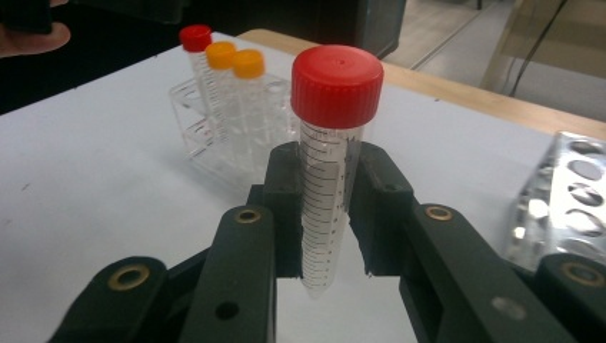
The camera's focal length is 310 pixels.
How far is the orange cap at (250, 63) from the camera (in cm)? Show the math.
True size: about 1.8 cm
Endpoints: (233, 63), (263, 63)
Size in the image = 263 - 233 = 30 px
Distance from the camera = focal length * true size / size in the image = 310 * 1.8 / 30 = 18.6 cm
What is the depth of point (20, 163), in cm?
30.5
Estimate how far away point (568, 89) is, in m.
1.739
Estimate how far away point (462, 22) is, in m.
2.639
